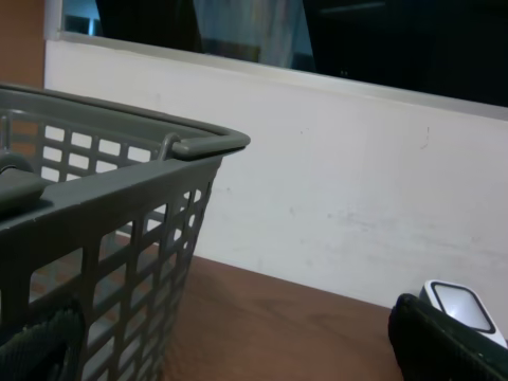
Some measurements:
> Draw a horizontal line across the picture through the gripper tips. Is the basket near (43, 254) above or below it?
above
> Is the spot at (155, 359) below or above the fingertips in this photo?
below
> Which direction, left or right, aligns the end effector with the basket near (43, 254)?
left
